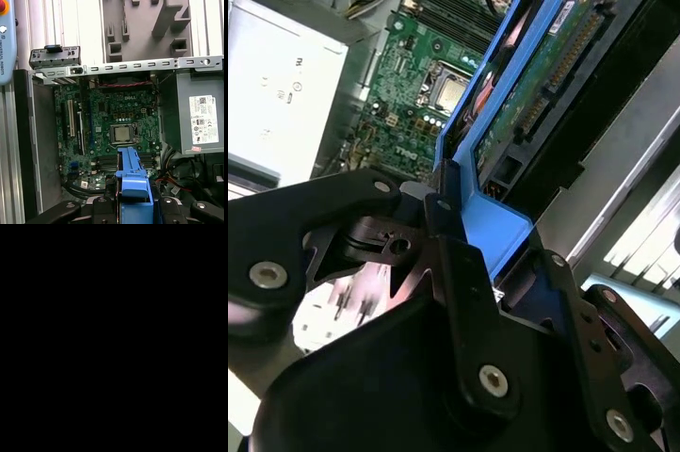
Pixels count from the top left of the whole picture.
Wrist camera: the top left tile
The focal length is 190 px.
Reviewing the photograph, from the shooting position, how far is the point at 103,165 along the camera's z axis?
435 mm

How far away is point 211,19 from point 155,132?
0.32 meters

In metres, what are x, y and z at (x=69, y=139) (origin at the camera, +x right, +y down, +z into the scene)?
(-0.100, 0.065, 0.444)

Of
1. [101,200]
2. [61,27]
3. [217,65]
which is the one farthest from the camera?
[61,27]

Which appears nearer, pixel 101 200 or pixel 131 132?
pixel 101 200

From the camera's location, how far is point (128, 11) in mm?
445

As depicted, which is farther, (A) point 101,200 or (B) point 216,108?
(B) point 216,108

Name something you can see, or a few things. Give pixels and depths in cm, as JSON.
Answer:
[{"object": "blue rail", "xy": [132, 179], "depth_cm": 13.3}, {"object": "motherboard", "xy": [116, 121], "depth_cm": 43.8}]

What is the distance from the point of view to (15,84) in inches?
11.53

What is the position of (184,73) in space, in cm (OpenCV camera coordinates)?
(11.7, -6.3, 29.3)

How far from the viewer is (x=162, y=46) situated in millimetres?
444

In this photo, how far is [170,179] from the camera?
15.51 inches

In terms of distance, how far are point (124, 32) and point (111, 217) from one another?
41.0 centimetres

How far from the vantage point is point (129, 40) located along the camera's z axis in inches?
17.54

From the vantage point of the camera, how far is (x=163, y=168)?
42.4 cm

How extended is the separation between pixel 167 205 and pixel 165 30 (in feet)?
1.31

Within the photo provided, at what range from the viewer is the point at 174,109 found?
0.32 m

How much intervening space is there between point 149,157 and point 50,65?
29.1cm
